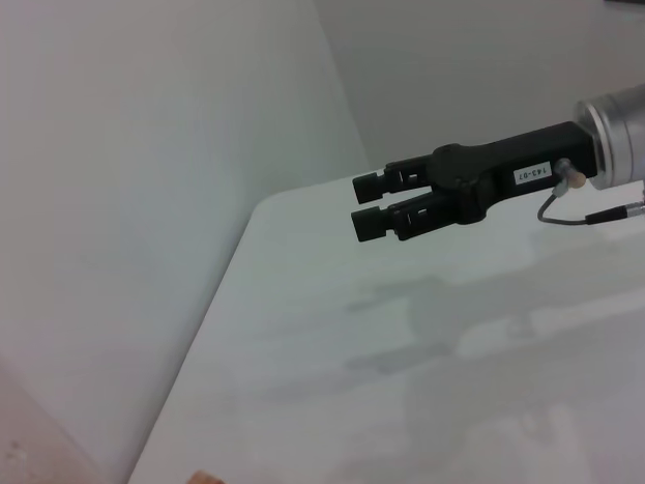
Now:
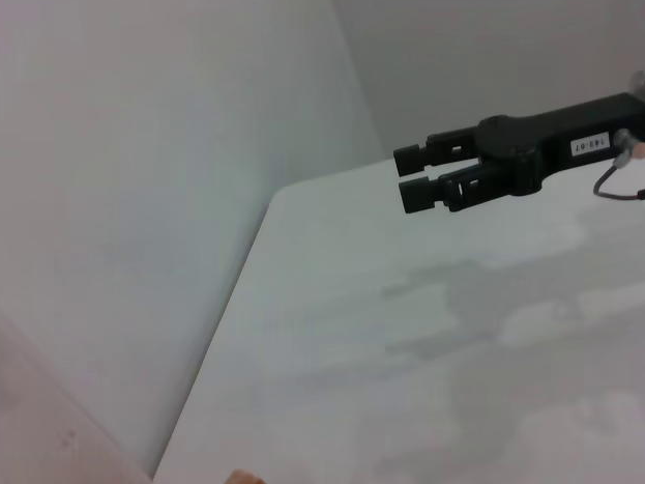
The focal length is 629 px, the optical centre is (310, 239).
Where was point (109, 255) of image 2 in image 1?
[86, 264]
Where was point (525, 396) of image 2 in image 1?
[472, 408]
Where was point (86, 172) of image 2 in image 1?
[67, 186]
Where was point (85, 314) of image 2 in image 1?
[61, 320]
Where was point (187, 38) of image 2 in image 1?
[173, 57]
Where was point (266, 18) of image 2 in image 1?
[254, 36]
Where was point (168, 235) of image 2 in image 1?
[146, 246]
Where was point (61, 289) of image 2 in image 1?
[38, 297]
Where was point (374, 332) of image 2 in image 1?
[339, 343]
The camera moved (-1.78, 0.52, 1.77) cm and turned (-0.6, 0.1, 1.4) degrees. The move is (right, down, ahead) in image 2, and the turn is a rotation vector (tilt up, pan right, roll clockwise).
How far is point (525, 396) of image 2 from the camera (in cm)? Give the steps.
Same point in image 1: (472, 408)
Lens distortion: small
Without the rotation = (472, 408) rotated by (0.6, -0.1, -1.4) degrees = (474, 397)
Disparity in x = 474 - 525 = -51 px
Pixels from centre = 474 - 310 = 164 px
Depth = (focal length · move right - pixels from centre · move ahead) / disparity = (629 · (-1.78) - 164 · 1.77) / (-51) = (-1119.62 - 290.28) / (-51) = -1409.9 / (-51) = 27.6 cm
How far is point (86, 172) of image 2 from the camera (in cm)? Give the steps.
Same point in image 1: (67, 186)
Lens distortion: small
Without the rotation = (67, 186) rotated by (0.6, -0.1, -1.4) degrees = (64, 185)
Disparity in x = 64 - 86 = -22 px
Pixels from centre = 64 - 310 = -246 px
Depth = (focal length · move right - pixels from centre · move ahead) / disparity = (629 · (-1.78) - (-246) · 1.77) / (-22) = (-1119.62 - (-435.42)) / (-22) = -684.2 / (-22) = 31.1 cm
